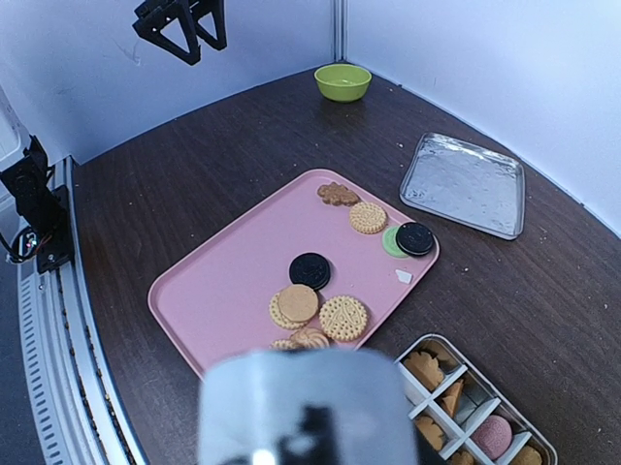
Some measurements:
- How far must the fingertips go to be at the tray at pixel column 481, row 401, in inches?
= 9.7
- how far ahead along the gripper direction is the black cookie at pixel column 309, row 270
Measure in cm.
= 25.2
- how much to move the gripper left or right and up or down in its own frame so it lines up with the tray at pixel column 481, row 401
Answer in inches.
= right 6.0; down 6.3
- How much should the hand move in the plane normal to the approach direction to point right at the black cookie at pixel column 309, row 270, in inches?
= left 0.4; down 3.9
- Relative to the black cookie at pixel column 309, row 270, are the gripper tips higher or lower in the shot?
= lower
